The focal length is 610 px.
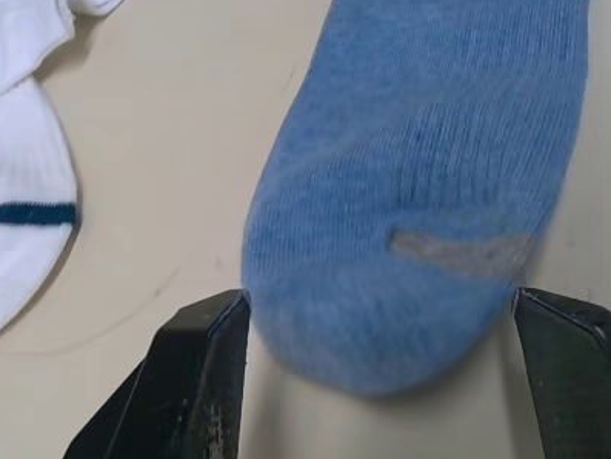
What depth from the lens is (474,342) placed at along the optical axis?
0.110 m

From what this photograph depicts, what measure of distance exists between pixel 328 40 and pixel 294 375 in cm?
9.9

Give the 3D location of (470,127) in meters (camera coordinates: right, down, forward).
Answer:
(0.032, -0.020, 0.119)

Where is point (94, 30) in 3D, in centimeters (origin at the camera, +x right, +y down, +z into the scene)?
(-8.2, -7.8, 24.4)

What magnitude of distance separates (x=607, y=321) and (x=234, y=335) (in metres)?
0.049

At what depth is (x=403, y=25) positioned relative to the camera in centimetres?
16.8

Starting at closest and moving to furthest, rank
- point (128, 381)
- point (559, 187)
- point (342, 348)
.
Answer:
point (128, 381) < point (342, 348) < point (559, 187)

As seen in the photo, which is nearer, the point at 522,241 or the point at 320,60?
the point at 522,241

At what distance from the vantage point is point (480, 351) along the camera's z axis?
111 mm

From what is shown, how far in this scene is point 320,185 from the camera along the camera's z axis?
4.69 inches

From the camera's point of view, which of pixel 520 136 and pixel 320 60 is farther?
pixel 320 60

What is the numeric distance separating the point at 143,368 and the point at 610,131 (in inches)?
4.41

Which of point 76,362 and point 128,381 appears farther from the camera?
point 76,362

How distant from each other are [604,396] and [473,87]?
3.59 inches

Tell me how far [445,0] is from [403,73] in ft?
0.102

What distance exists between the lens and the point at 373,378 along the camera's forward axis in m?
0.108

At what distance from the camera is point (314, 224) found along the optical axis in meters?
0.115

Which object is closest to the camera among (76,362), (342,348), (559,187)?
(342,348)

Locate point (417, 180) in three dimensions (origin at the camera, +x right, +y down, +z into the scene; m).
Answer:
(0.021, -0.009, 0.114)

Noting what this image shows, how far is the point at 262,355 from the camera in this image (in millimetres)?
127

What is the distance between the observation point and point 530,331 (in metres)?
0.089

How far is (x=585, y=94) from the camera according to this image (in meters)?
0.140
